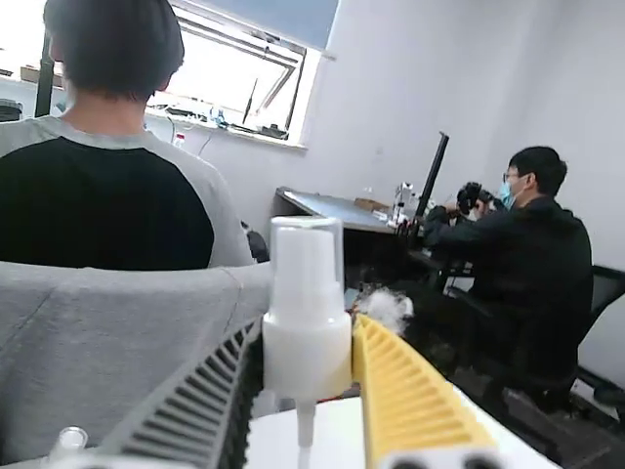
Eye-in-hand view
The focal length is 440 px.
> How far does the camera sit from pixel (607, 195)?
99.4in
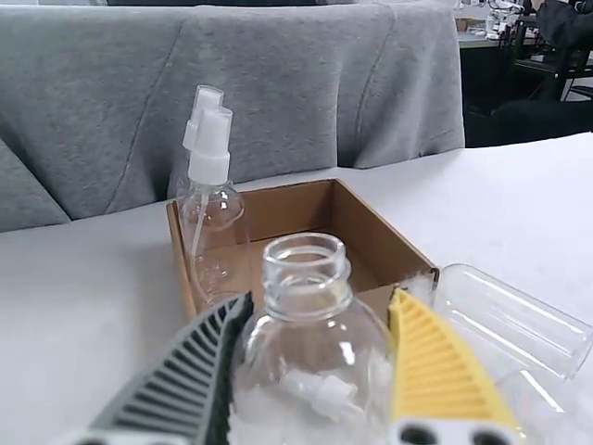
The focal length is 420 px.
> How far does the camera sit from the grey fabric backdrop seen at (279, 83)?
16.6in
